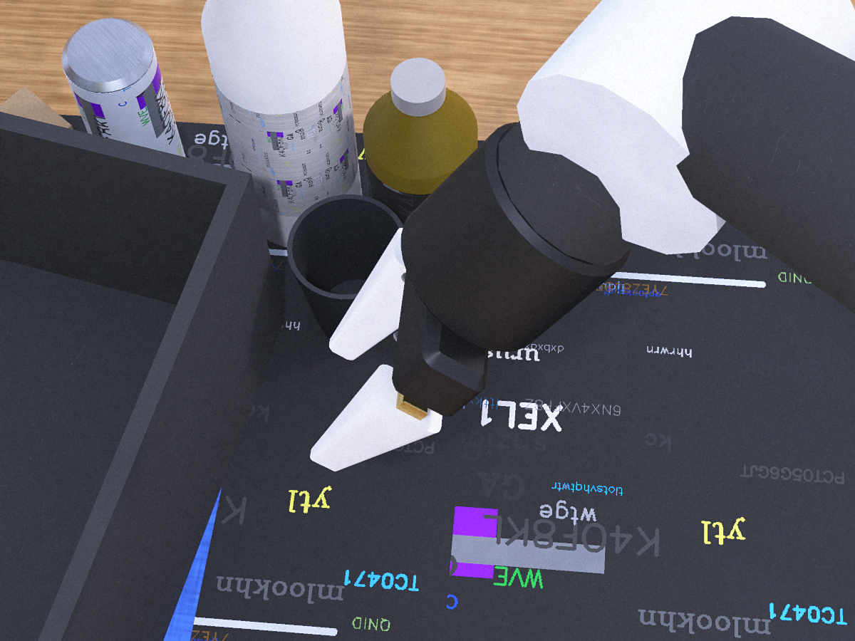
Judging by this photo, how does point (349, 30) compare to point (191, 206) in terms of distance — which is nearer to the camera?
point (191, 206)

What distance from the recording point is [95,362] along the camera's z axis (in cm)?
96.9

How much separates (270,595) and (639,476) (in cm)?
22.5

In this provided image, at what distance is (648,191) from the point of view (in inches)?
21.59

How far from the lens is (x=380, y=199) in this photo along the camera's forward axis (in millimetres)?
934

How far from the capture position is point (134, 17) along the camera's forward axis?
1.944 m

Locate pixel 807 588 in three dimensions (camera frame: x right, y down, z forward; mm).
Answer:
(215, 152, 898)

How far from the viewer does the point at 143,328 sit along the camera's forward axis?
3.212 ft

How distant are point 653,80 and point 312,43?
0.353 m

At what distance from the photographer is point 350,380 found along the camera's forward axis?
0.963 metres

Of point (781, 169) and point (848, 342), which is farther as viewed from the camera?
point (848, 342)

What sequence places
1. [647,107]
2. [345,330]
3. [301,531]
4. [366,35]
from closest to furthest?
[647,107]
[345,330]
[301,531]
[366,35]

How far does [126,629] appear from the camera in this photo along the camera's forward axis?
81.7 centimetres

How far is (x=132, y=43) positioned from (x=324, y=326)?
0.658 ft

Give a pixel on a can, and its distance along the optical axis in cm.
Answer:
(120, 85), 90.5 cm

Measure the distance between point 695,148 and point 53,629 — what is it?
38.7cm

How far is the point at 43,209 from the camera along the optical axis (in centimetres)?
92.1

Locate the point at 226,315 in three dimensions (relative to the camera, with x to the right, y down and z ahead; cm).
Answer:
(-10.8, -0.2, 85.3)
